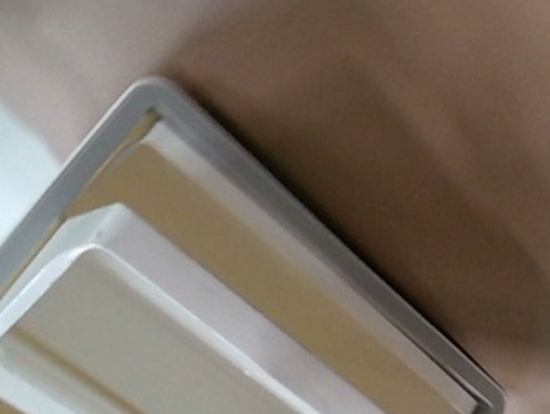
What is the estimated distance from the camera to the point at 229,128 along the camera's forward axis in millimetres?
365

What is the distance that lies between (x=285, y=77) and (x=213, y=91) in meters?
0.070

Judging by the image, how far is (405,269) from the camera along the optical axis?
359 millimetres

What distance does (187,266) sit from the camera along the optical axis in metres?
0.231

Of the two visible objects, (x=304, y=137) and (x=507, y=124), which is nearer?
(x=507, y=124)

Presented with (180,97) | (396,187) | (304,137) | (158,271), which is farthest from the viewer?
(180,97)

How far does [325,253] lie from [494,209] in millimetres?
137

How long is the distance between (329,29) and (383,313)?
0.197 meters

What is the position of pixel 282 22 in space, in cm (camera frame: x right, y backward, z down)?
(0.3, -24.6, -6.2)

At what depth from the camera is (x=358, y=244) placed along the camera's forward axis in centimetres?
37.6

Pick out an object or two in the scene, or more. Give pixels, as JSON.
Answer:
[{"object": "cabinet", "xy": [187, 365]}]

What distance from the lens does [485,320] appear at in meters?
0.340

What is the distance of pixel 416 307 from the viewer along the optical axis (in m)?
0.397

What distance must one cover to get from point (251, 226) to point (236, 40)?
11.3 cm

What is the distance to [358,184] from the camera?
1.021 ft

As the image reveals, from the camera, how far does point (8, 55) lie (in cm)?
54.7

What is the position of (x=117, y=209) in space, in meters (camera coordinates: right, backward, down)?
(-0.050, -0.231, 0.001)
